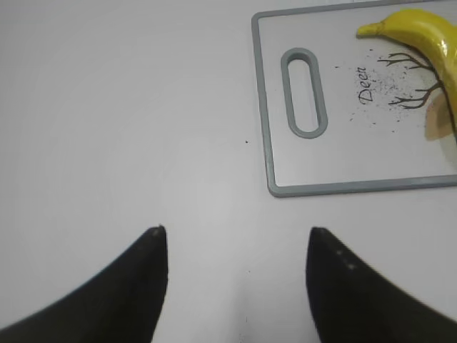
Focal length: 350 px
Operator: For the gripper to line up with the banana, what vertical move in the gripper's frame is needed in millimeters?
Robot: 73 mm up
Operator: left or right of the gripper, the banana?
Robot: right
Operator: How far from the camera would you say the banana is in millimeters?
Robot: 358 mm
